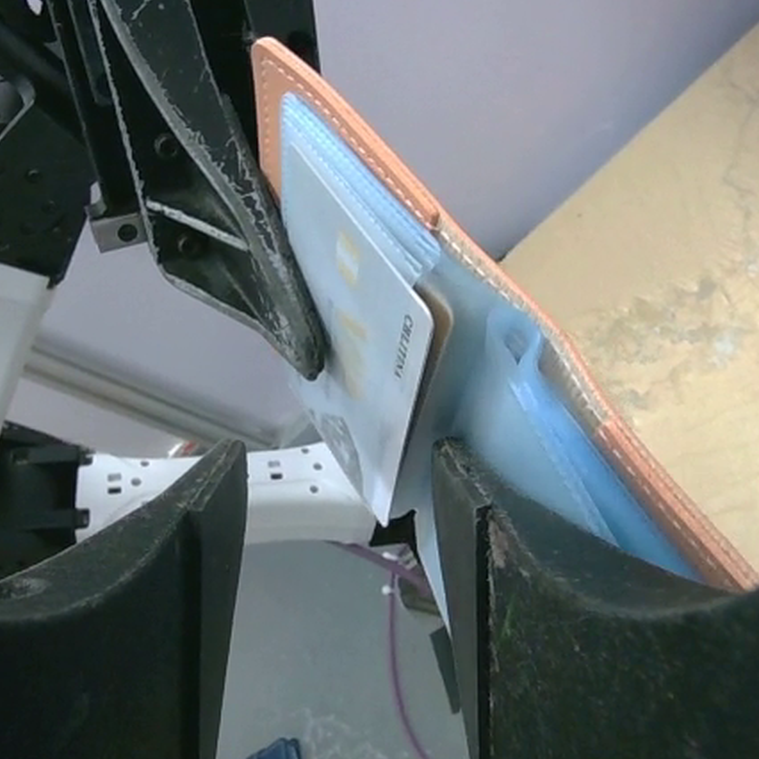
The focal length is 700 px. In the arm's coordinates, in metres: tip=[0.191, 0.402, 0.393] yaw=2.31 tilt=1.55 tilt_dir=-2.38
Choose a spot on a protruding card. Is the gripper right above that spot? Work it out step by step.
Protruding card: at (366, 321)
Spot straight below the gripper: (390, 474)
Offset right in the image ≈ 0.018 m (measured parallel to the ground, though from here the point appears left of the landing spot)
Offset up in the image ≈ 0.019 m
Image right, in the arm's axes = (cos(yaw), sin(yaw)) = (cos(2.31), sin(2.31)) = (-0.674, 0.739)
Image up, in the arm's axes = (-sin(yaw), cos(yaw)) = (-0.739, -0.674)
Move = offset right × image right + offset up × image up = 0.018 × (-0.674, 0.739) + 0.019 × (-0.739, -0.674) = (-0.026, 0.000) m
Goal = tip + move = (0.191, 0.402) + (-0.026, 0.000) = (0.165, 0.402) m
Distance to move = √((-0.026)² + 0.000²) = 0.026 m
Lined up (within 0.02 m)? 0.026 ≥ 0.02, so no
